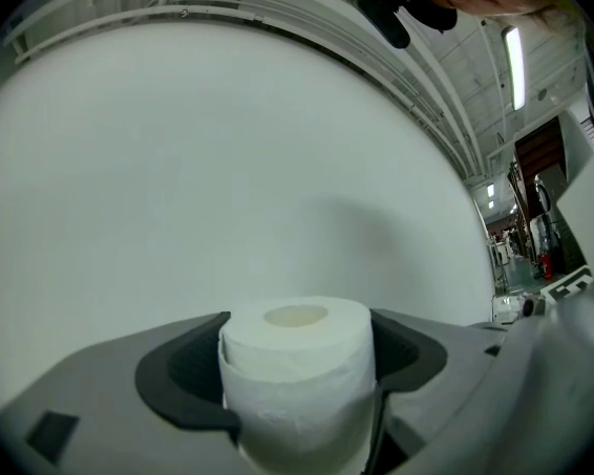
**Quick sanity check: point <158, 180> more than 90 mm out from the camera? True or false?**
true

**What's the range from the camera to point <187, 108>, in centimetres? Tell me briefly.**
Looking through the camera, point <187, 108> is about 19.9 cm away.

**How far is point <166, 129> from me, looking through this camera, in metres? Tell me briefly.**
Relative to the camera, point <166, 129> sits at a depth of 0.173 m.

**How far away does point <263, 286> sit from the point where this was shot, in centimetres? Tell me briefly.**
Point <263, 286> sits 16.6 cm from the camera.

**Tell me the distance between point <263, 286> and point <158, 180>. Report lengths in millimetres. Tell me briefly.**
The real-world distance between point <263, 286> and point <158, 180> is approximately 184 mm.

